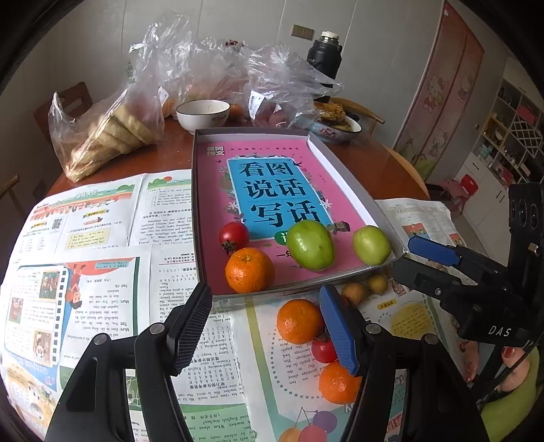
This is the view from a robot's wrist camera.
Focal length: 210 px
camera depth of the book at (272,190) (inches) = 11.1
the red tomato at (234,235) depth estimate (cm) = 19.6
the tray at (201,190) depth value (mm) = 263
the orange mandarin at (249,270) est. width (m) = 0.040
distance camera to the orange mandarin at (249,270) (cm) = 15.9
